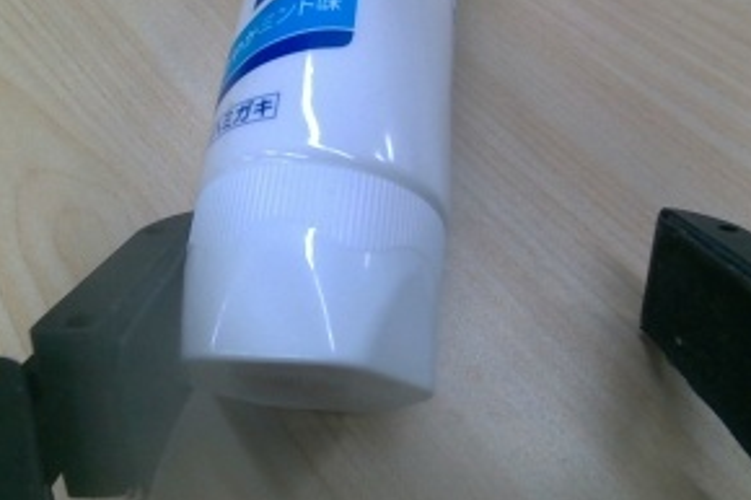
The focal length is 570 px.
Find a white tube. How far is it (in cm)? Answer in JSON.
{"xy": [317, 234], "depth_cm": 7.0}
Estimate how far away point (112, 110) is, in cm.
12.9
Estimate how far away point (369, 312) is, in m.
0.069
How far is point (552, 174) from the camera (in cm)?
11.9
